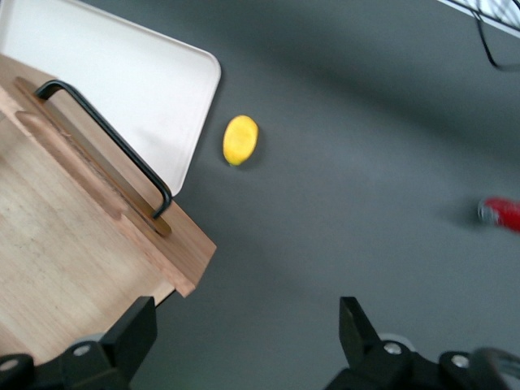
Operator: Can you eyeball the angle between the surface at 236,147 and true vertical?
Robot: 88°.
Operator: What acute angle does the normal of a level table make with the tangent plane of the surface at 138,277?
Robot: 81°.
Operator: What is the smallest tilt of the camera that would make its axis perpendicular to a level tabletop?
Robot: 8°.
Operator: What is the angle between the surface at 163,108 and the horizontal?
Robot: 1°.
